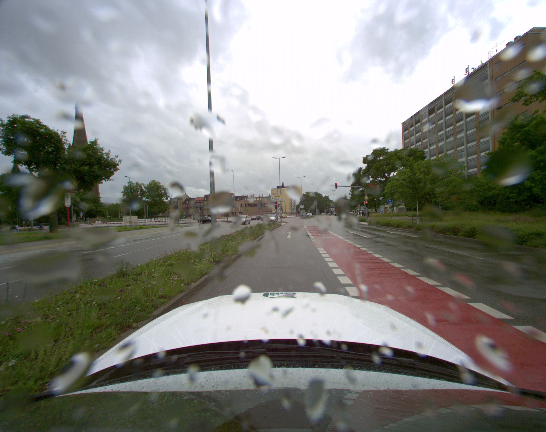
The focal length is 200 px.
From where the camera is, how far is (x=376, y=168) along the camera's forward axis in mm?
56211

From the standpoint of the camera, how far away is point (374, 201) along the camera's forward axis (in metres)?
58.3

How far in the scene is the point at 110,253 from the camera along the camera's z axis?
9.54 metres

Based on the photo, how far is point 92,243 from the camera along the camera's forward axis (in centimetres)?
1565

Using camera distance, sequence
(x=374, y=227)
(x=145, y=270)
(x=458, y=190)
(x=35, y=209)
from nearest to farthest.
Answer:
(x=145, y=270) → (x=374, y=227) → (x=458, y=190) → (x=35, y=209)

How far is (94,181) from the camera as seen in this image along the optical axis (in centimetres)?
2217

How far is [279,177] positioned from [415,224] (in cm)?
2603

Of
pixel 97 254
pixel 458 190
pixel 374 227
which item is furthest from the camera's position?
pixel 458 190

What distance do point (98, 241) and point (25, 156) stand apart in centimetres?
1159

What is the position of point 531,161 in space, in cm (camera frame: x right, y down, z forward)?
(1671, -345, 1339)

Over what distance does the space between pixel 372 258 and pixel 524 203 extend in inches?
1156

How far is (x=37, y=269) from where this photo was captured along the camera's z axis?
271 inches

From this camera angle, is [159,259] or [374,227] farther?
[374,227]

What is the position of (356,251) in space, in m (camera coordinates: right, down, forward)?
(3.20, 1.45, 8.21)

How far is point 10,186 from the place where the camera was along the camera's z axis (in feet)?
234

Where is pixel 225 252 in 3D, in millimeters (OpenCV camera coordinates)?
(-1900, 1356, 7486)

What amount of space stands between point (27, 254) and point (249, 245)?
1165cm

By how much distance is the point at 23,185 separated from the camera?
73500 mm

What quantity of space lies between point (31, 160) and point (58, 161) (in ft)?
5.87

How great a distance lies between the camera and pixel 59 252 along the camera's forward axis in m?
11.0

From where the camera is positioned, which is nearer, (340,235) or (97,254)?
(97,254)

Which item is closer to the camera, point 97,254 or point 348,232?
point 97,254

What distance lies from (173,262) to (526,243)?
13.2 meters
